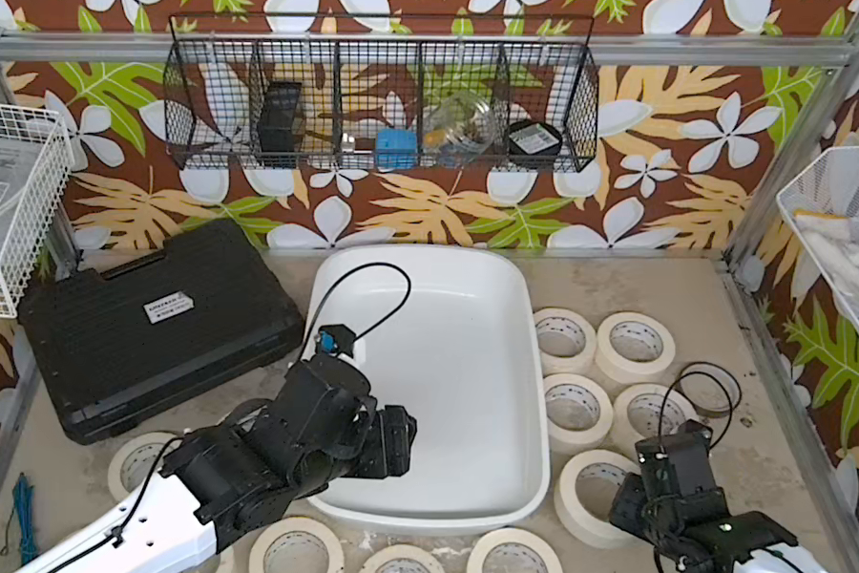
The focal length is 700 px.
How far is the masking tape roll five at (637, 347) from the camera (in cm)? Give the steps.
Opposite edges: (637, 309), (637, 385)
Real size ≈ 12.0 cm
Size in the image = 385 − 309 = 76 px
Depth = focal length × real size ÷ size in the image = 700 × 12.0 ÷ 76 = 110.5 cm
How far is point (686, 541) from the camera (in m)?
0.65
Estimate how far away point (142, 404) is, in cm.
98.3
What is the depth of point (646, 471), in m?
0.71
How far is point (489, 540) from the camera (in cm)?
87.7
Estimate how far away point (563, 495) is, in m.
0.87
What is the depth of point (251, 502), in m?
0.51
